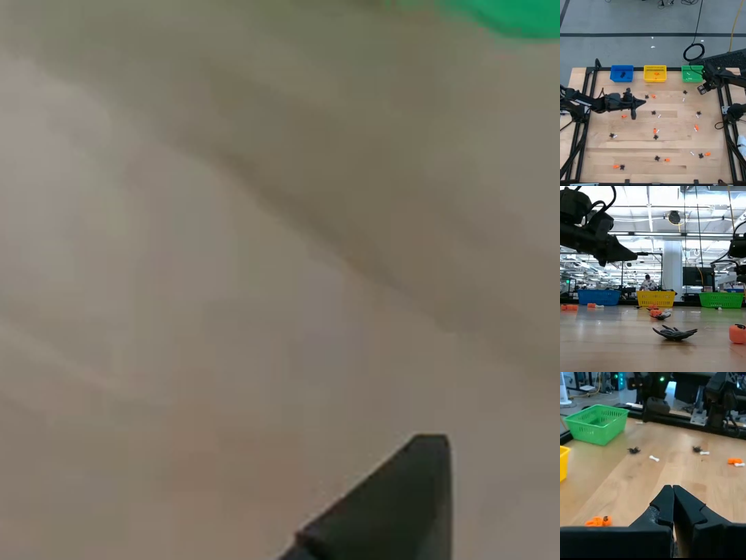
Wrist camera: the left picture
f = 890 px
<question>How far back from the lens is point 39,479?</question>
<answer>roughly 13.4 cm</answer>
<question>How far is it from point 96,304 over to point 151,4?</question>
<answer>roughly 4.3 cm</answer>
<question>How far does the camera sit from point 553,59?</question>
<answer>roughly 12.9 cm</answer>
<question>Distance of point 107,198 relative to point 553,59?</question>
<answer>roughly 6.8 cm</answer>
